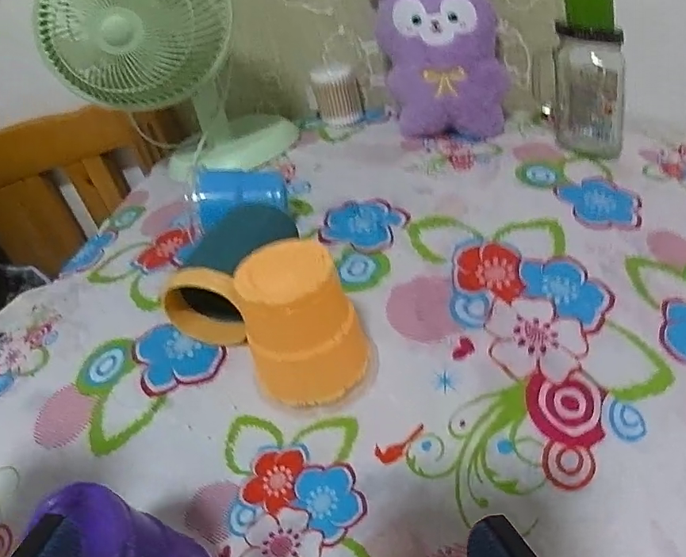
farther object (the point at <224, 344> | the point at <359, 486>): the point at <224, 344>
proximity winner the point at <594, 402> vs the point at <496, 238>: the point at <594, 402>
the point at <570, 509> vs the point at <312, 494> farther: the point at <312, 494>
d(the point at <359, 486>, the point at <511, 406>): 3.7 in
